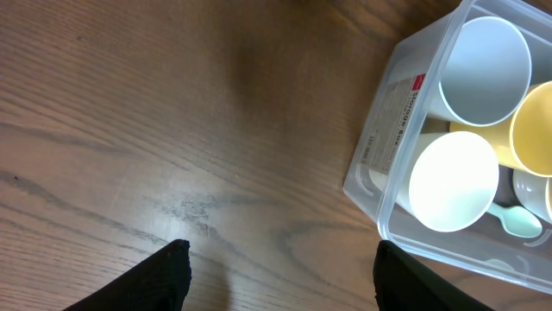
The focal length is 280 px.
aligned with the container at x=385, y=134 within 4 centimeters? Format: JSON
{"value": false}
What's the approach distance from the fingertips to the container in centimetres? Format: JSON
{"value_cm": 13.8}
